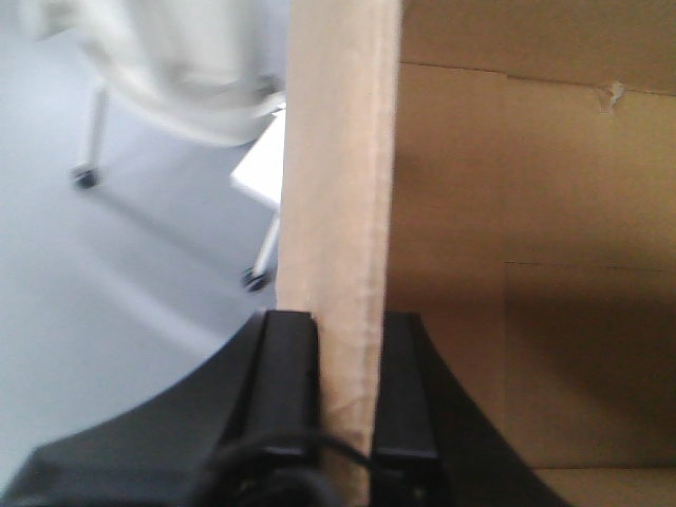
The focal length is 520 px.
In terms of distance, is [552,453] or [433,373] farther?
[552,453]

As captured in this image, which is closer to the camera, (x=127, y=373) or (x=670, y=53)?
(x=670, y=53)

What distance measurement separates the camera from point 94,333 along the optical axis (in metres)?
1.219

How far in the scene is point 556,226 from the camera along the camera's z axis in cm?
33.6

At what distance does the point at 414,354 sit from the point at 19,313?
1266 millimetres

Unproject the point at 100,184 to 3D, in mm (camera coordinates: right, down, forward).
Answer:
(-530, -107, 1235)

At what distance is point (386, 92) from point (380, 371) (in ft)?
0.162

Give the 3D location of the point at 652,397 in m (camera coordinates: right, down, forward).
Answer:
(0.211, 0.109, 0.339)

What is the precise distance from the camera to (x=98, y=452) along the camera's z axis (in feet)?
0.208

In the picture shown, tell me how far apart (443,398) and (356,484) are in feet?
0.063

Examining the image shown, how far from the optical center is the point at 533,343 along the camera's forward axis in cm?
32.8

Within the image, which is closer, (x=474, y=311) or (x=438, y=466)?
(x=438, y=466)

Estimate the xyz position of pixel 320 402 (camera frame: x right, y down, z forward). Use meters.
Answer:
(-0.001, 0.031, 0.093)

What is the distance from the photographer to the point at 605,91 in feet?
1.176

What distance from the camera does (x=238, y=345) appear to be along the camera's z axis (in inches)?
3.81

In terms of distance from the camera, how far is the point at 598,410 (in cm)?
32.3

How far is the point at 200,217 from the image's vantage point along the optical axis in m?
1.299

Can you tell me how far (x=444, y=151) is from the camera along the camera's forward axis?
34.4 cm

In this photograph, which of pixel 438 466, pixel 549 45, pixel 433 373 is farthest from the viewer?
pixel 549 45

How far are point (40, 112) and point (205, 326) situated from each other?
655 mm

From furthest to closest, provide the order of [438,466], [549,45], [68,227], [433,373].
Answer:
[68,227], [549,45], [433,373], [438,466]

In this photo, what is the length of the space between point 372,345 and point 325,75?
0.075 metres

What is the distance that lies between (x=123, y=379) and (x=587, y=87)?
1143 millimetres
